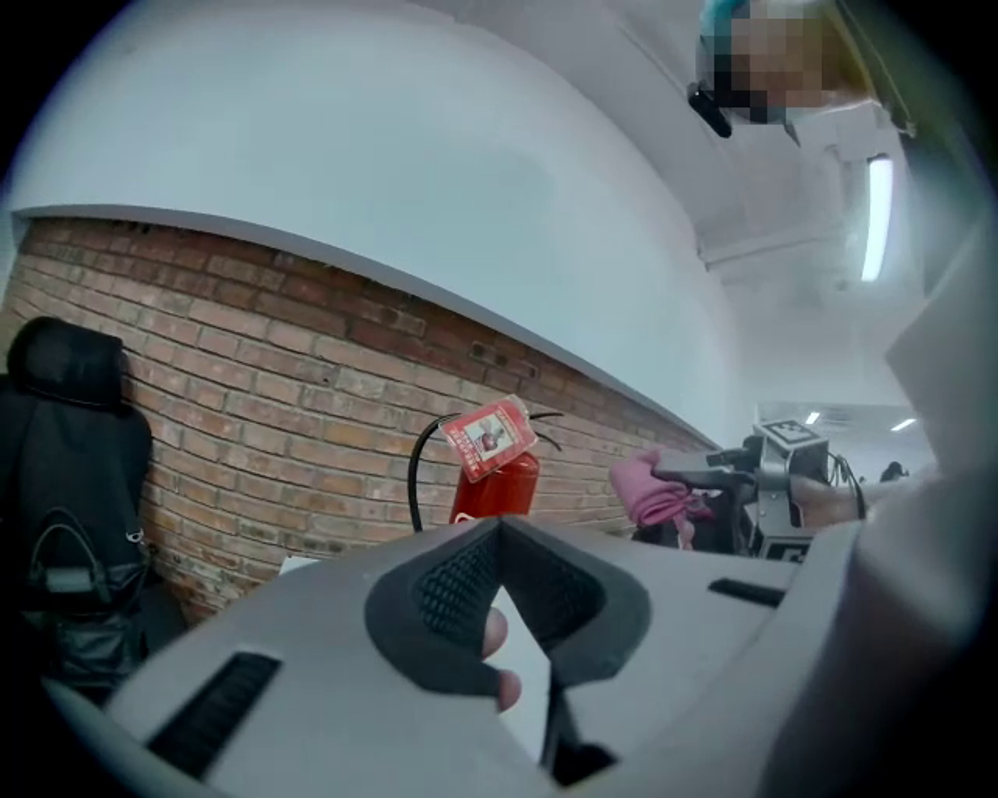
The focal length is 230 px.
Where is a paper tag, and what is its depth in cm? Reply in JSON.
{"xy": [490, 437], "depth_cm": 33.8}
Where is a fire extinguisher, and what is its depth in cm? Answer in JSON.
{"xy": [504, 491], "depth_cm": 33.5}
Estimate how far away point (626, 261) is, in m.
0.761
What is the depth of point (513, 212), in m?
0.514
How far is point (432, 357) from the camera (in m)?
0.586
